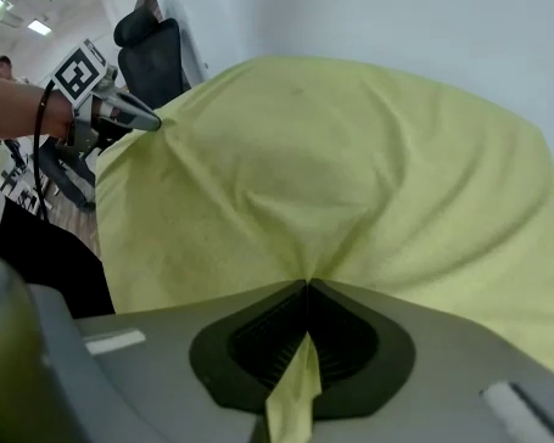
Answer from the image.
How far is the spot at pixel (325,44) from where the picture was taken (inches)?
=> approximately 15.0in
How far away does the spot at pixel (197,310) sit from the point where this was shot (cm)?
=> approximately 7.9cm
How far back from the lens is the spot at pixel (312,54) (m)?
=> approximately 0.438m
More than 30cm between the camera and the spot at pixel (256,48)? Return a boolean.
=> true
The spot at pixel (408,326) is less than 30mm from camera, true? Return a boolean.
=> false
